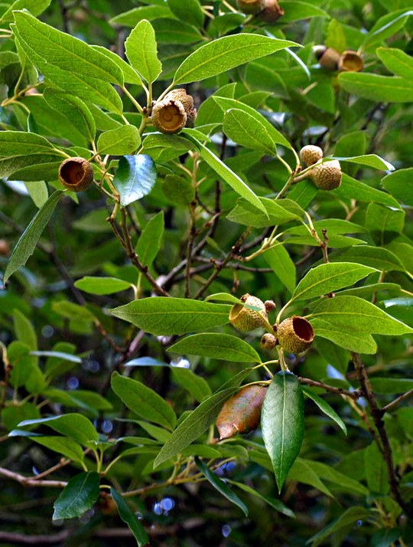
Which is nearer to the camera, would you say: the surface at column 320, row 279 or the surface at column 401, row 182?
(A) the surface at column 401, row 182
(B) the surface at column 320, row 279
(B) the surface at column 320, row 279
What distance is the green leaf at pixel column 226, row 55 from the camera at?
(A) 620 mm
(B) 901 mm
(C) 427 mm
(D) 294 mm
(C) 427 mm
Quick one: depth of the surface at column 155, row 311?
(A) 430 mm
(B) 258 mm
(A) 430 mm
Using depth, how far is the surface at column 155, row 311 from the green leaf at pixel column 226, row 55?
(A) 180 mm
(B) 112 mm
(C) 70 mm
(B) 112 mm
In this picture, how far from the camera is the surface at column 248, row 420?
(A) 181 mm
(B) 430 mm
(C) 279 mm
(B) 430 mm
